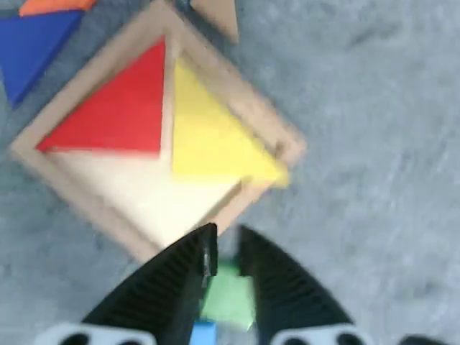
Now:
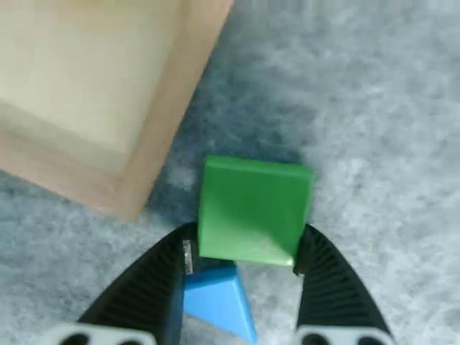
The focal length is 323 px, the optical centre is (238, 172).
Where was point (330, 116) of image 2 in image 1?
hidden
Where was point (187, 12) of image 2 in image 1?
[235, 197]
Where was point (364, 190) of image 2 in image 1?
hidden
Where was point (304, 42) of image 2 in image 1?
[280, 222]
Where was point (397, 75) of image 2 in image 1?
[317, 248]
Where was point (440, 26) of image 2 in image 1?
[340, 233]
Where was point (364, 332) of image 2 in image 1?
on the gripper
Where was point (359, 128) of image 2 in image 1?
hidden
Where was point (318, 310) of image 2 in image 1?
on the gripper
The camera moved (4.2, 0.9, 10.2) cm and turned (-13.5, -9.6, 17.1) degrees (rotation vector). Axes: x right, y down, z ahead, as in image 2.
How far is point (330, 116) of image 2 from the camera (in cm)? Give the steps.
Same point in image 1: hidden, so can't triangulate
Depth ≈ 10.6 cm
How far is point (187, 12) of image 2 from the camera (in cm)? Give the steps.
Same point in image 1: (235, 197)
Lens distortion: small
Corrected for the turn = (235, 197) rotated by (13.5, 9.6, -17.1) degrees = (285, 113)
Parallax in y = 113 − 12 = 101 px
Pixels from centre = 113 − 172 = -59 px
Depth = (focal length × move down − pixels from centre × move ahead) / parallax = (323 × 0.9 − (-59) × 10.2) / 101 = (290.7 − (-601.8)) / 101 = 892.5 / 101 = 8.8 cm
